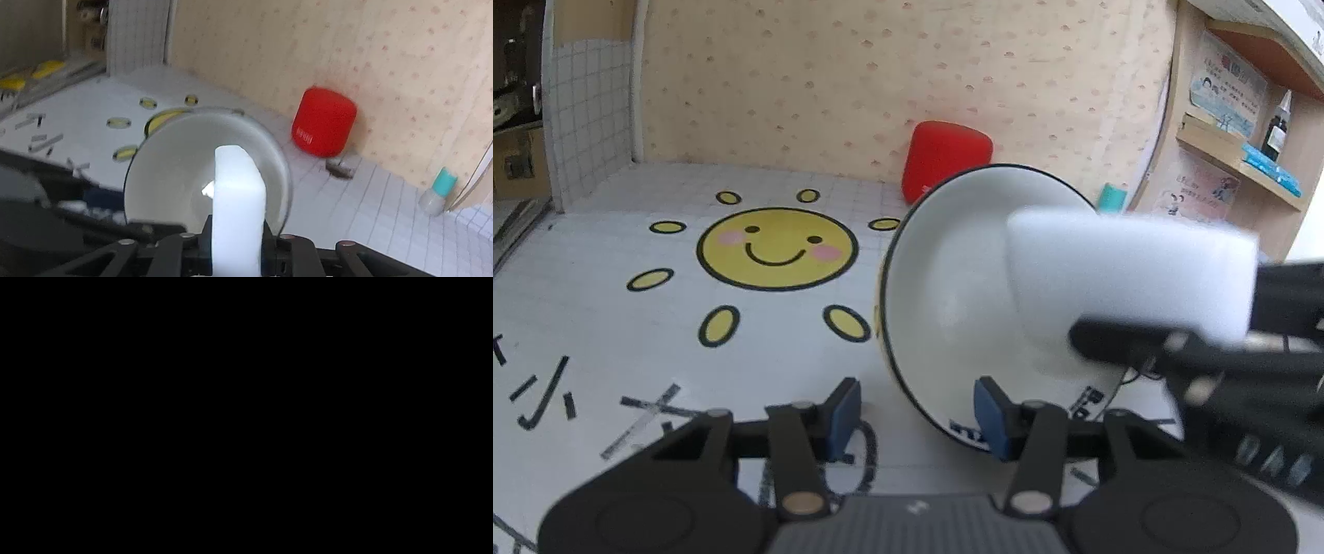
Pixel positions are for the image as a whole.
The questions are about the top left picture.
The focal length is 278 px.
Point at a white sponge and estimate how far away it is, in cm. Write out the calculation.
Position in the image: (237, 215)
Edges: (212, 222), (264, 223)
Span in the image = sqrt((264 - 212)^2 + (223 - 222)^2) = 52 px
Real span ≈ 1.8 cm
Depth = focal length * real span / span in the image = 278 * 1.8 / 52 = 9.6 cm
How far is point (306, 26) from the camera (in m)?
0.365
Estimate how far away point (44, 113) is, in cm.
33.2
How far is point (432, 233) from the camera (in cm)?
27.2
